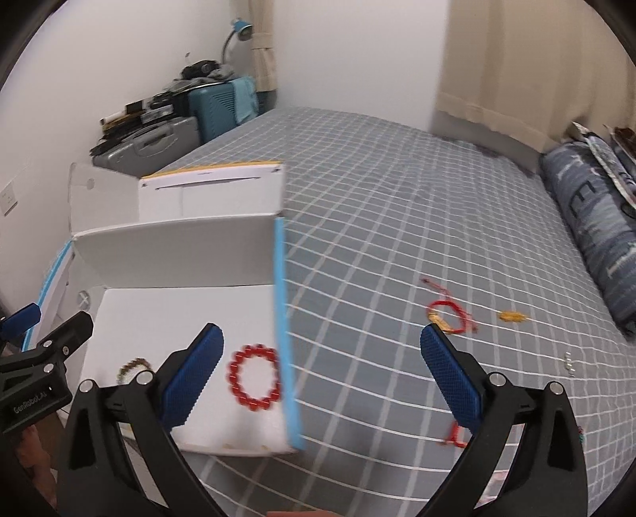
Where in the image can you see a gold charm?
(513,316)

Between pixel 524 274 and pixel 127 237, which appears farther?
pixel 524 274

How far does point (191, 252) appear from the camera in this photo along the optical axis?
28.0cm

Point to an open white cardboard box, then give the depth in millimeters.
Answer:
[175, 251], 273 millimeters

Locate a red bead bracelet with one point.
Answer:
[254, 378]

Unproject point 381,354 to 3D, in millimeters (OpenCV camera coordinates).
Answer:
(69, 116, 275)

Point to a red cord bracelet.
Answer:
[447,314]

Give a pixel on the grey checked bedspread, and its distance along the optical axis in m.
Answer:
(398, 223), 0.500 m

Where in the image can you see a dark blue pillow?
(596, 223)

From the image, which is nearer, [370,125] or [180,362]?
[180,362]

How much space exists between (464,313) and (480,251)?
0.206 meters

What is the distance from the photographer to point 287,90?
108.5 centimetres

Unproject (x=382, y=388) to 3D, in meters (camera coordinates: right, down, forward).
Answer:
(0.066, 0.147, 0.244)

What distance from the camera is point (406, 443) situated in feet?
0.635

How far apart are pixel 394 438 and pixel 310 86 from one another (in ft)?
4.495

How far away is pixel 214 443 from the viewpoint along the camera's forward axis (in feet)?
0.602

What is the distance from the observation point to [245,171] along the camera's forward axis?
1.515 ft

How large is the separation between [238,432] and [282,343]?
5.49 inches

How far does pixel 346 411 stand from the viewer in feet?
0.737

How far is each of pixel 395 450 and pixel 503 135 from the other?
1.242 metres

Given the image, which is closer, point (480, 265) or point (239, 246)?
point (239, 246)

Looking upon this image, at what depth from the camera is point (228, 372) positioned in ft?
0.808

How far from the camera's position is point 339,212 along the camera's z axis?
1.681 ft
